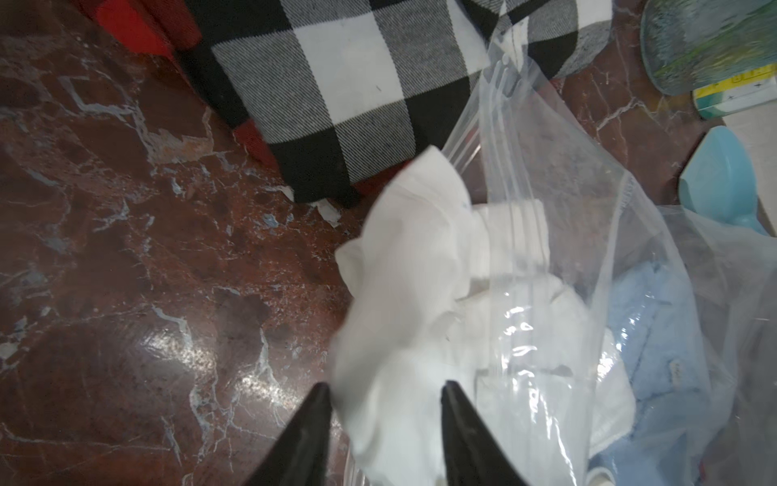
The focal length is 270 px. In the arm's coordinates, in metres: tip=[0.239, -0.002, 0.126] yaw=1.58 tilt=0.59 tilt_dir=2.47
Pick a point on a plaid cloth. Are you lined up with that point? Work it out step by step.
Plaid cloth: pixel (352, 78)
Going straight down, the gripper lands at: (326, 310)
Offset right in the image ≈ 0.000 m
Offset up in the image ≈ 0.123 m
Image right, in the arm's axes = (cos(yaw), sin(yaw)) = (cos(1.58), sin(1.58)) = (-0.009, 1.000)
Image up, in the arm's axes = (-sin(yaw), cos(yaw)) = (-1.000, -0.009)
Move = offset right * image right + offset up * image up = 0.000 * (-0.009, 1.000) + 0.123 * (-1.000, -0.009) = (-0.123, -0.001) m
Goal = tip + move = (0.239, -0.002) + (-0.123, -0.001) = (0.116, -0.003) m
Length of the move = sqrt((-0.123)^2 + (-0.001)^2) = 0.123 m
Lined up (within 0.02 m)? 0.123 >= 0.02, so no
